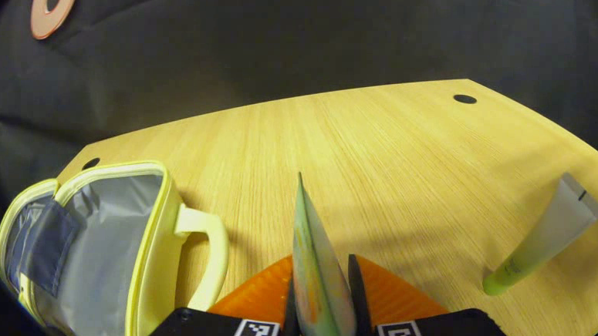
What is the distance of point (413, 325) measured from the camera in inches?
2.40

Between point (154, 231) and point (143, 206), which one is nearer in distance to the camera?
point (154, 231)

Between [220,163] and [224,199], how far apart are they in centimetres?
8.4

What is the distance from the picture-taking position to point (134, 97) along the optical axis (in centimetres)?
47.0

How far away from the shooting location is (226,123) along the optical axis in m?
0.459

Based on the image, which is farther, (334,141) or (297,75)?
(297,75)

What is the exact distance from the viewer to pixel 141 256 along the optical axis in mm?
149

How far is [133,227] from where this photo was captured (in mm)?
251

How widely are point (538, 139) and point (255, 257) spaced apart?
47.7 cm

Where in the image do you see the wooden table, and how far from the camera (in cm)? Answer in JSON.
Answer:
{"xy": [376, 148], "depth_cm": 32.4}

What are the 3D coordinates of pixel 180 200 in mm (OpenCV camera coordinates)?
(-125, 40, 236)

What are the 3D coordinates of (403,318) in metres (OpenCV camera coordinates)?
(0.037, 0.066, 0.071)

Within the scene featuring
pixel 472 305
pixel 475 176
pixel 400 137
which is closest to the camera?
pixel 472 305

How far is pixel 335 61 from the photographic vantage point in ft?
1.578

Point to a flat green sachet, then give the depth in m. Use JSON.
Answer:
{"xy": [319, 270], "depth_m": 0.098}

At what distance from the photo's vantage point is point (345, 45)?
0.452 m

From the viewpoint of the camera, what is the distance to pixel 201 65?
450mm

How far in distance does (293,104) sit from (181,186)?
0.962 feet

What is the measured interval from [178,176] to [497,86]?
0.862 meters

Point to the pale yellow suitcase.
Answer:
(99, 248)
